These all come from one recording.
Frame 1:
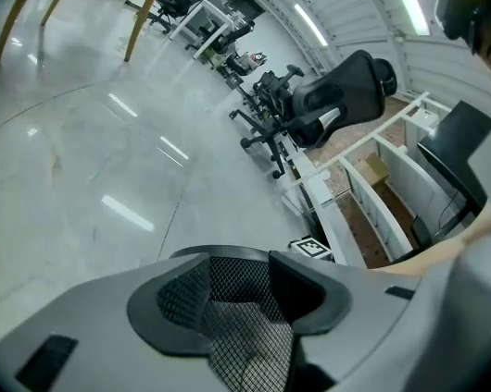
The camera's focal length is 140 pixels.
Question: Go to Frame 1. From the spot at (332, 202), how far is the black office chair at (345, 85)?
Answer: approx 135.2 cm

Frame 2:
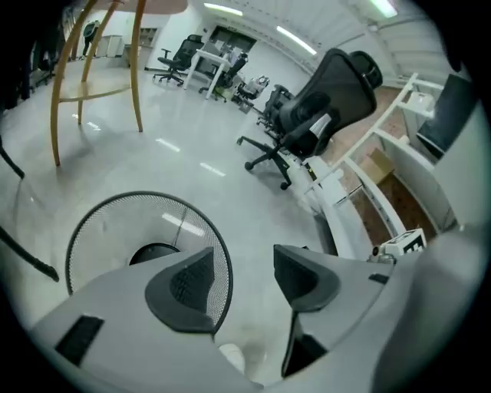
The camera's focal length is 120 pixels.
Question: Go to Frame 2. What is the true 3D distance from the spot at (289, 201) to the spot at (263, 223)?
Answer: roughly 42.1 cm

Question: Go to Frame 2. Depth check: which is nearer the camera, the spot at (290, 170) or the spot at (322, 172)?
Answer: The spot at (290, 170) is the nearer one.

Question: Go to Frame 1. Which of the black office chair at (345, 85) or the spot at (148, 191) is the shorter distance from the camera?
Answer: That would be the spot at (148, 191).

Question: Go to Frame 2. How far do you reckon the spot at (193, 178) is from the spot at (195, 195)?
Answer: approx 10.3 cm

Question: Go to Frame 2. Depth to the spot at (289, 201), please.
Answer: Estimated at 92.9 cm.

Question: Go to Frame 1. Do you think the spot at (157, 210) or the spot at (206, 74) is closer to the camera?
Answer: The spot at (157, 210), it seems.

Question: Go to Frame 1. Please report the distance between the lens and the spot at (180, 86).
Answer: 60.6 cm or so.

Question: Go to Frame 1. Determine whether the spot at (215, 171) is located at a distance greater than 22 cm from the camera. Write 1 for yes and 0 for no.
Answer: 1

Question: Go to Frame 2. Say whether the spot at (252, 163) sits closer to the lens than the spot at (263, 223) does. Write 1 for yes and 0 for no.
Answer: 0

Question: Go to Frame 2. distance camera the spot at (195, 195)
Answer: Its depth is about 50.1 cm.

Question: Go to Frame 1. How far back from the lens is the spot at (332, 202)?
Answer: Its depth is about 160.3 cm.

